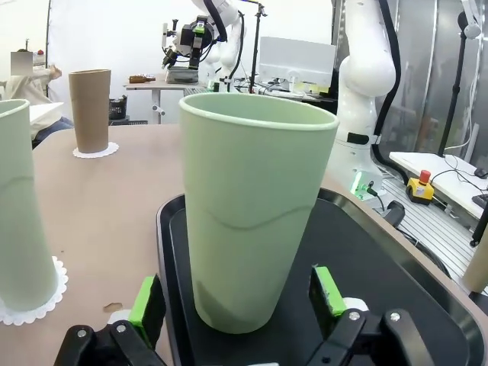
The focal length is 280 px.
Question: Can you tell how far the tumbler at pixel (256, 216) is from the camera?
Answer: 12.9 cm

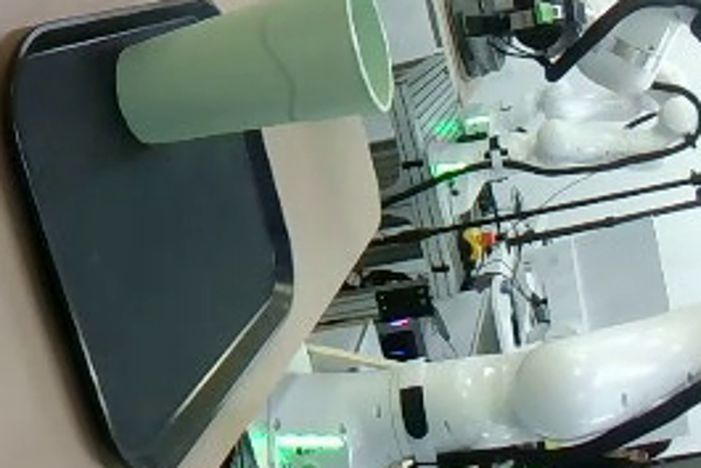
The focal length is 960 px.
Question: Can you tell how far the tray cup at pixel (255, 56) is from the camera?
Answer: 54.6 cm

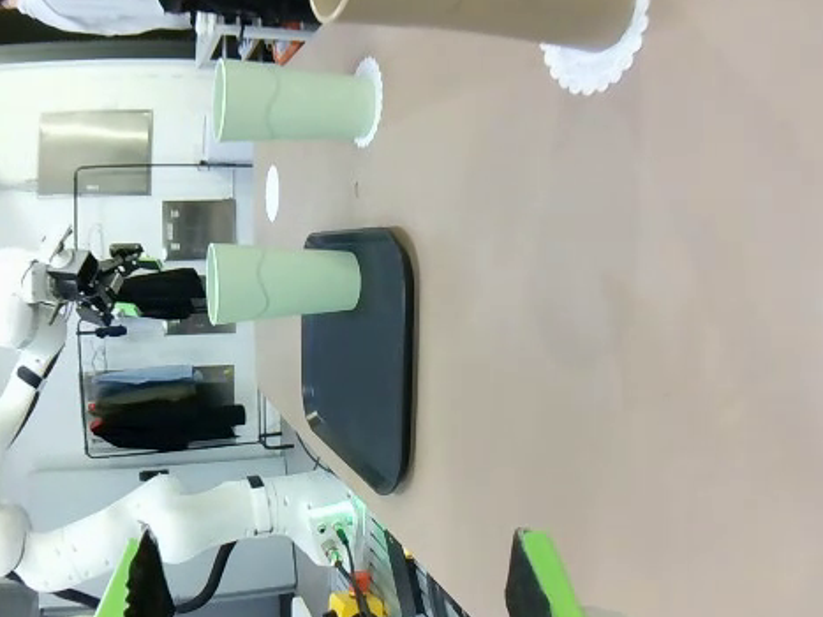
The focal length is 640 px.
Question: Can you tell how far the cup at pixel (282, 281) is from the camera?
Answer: 64.9 cm

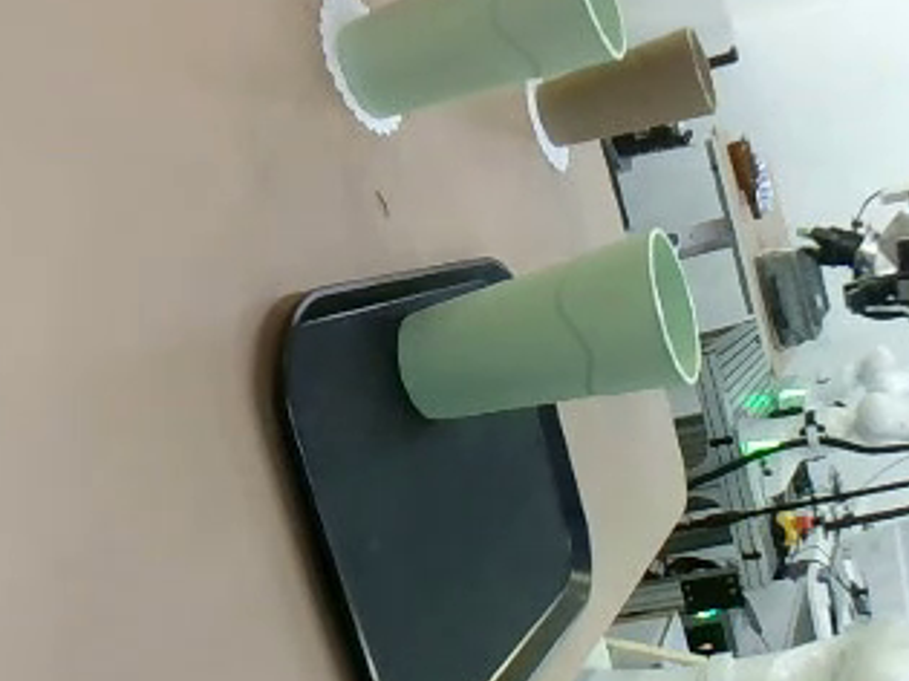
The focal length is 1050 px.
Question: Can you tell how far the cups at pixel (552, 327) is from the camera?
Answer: 54.6 cm

